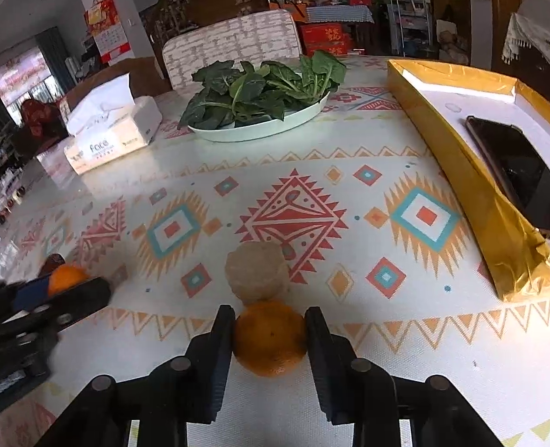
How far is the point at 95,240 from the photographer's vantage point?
0.683 feet

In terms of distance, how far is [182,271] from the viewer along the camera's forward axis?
0.163 meters

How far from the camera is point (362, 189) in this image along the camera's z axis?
0.594ft

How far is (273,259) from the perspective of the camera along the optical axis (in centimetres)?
11.9

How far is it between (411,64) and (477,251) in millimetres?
262

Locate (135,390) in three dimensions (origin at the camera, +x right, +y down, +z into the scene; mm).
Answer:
(-42, 50, 62)

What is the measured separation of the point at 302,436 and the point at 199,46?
85.2cm

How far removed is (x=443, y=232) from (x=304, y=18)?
253.1 cm

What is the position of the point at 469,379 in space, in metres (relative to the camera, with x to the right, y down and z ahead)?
(0.092, 0.070, 0.084)

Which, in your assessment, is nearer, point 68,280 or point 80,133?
point 68,280

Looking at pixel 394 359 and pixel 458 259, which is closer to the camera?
pixel 394 359

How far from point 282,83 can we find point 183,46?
2.043 feet

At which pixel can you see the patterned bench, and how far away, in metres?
(358,336), 0.114 metres

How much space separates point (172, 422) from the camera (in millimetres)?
48

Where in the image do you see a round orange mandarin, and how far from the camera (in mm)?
(270,338), 96 mm

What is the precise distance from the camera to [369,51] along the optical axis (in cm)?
267.3

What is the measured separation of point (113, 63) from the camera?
1.849 meters

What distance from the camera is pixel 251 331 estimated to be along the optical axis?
9.8 centimetres

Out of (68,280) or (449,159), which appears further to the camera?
(449,159)
